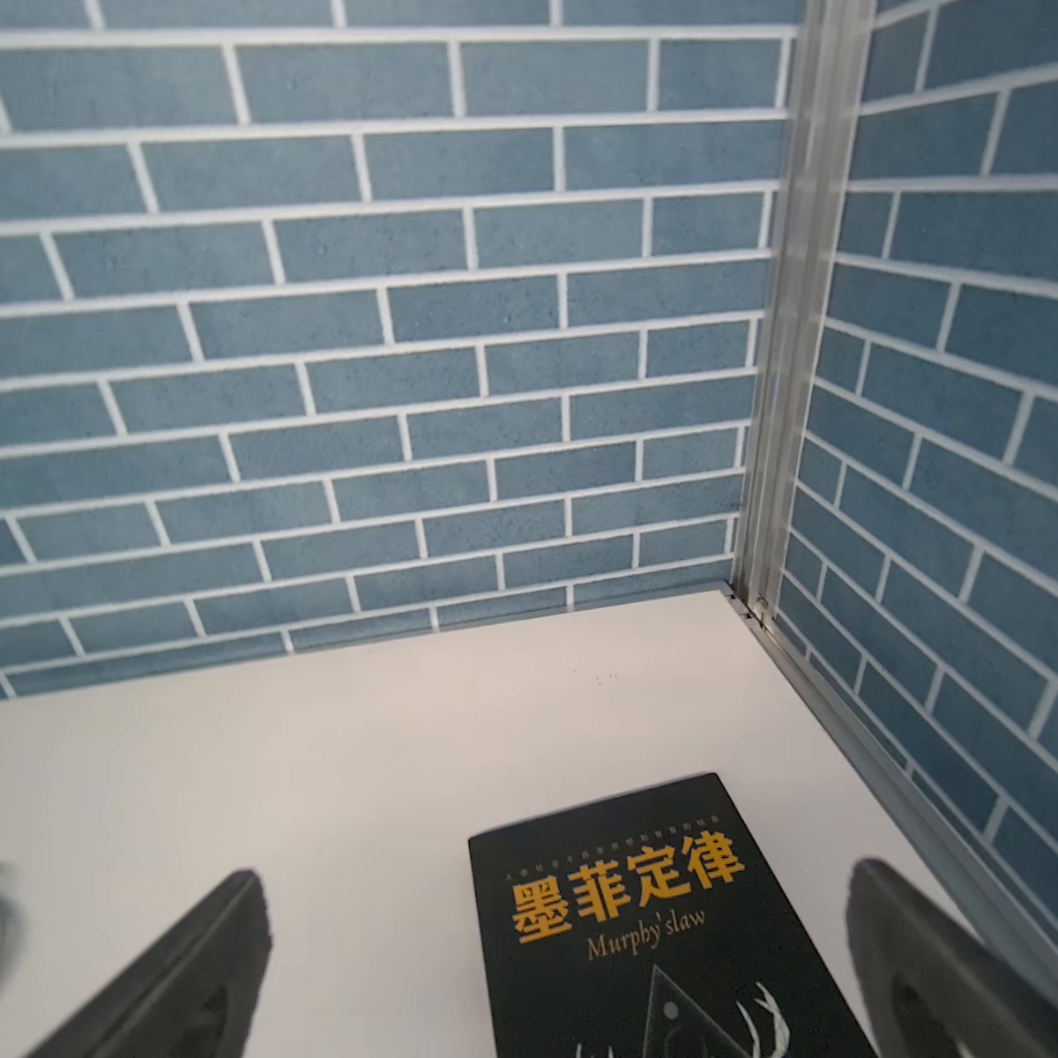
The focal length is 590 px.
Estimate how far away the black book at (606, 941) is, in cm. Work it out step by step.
Actual size ≈ 15.0 cm
Endpoints: (484, 959), (795, 915)
Apparent size = √((795 - 484)² + (959 - 915)²) = 314 px
Depth = focal length · actual size / apparent size = 590 · 15.0 / 314 = 28.2 cm
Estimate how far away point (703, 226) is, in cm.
42.1
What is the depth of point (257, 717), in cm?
42.5
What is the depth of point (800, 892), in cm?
30.6
